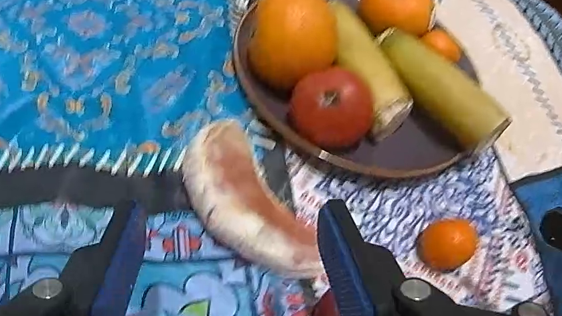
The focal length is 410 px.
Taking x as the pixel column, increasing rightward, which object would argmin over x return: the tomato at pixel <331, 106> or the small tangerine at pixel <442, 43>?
The tomato

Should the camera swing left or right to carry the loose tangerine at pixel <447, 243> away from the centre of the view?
Left

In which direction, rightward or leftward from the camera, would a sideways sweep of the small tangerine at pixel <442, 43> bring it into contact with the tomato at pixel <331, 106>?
Leftward

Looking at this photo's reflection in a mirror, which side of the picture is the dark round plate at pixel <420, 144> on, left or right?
Left

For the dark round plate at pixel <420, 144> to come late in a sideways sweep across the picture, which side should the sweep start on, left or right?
Left

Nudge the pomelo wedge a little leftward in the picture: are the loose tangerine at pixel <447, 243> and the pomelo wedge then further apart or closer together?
Further apart

